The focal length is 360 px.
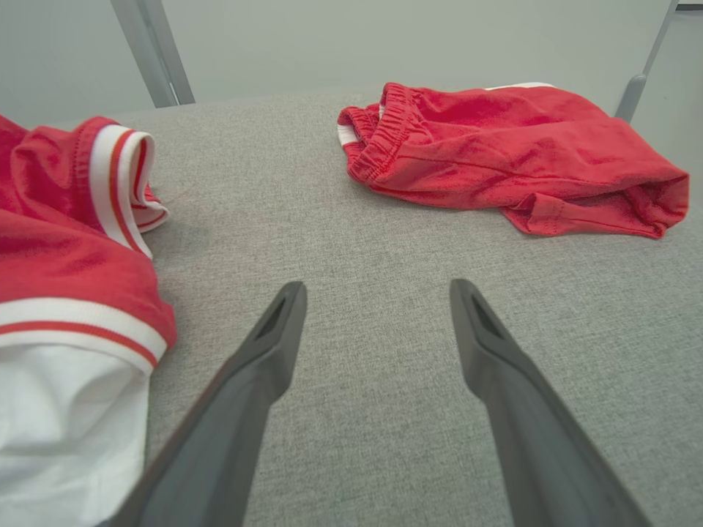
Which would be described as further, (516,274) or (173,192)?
(173,192)

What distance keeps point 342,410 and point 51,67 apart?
722 millimetres

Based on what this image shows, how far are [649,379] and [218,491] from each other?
0.601 ft

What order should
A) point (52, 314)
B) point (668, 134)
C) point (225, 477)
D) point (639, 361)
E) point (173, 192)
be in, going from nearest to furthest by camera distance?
1. point (225, 477)
2. point (52, 314)
3. point (639, 361)
4. point (173, 192)
5. point (668, 134)

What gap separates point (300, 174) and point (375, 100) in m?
0.152

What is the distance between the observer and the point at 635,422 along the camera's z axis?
144 mm

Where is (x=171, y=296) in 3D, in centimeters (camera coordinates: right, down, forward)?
(-9.2, 1.7, 18.7)

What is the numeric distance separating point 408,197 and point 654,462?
0.567 ft

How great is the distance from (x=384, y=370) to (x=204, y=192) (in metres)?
0.172

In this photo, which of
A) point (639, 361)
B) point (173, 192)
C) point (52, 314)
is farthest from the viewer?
point (173, 192)

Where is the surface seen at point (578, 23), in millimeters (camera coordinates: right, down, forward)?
(449, -478, 679)

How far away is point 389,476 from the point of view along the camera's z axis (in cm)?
13.4

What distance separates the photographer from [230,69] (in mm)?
618

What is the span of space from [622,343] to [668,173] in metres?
0.110

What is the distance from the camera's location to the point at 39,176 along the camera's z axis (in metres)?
0.158

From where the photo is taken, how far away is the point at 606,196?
216mm

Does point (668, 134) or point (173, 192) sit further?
point (668, 134)

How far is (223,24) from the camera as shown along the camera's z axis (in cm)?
57.2

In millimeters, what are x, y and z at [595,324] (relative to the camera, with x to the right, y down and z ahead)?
(121, 30, 173)

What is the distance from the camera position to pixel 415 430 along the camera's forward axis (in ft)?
0.471

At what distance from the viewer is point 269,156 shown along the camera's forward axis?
0.916 ft

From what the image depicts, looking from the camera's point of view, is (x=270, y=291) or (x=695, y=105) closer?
(x=270, y=291)

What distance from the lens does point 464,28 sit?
643 mm
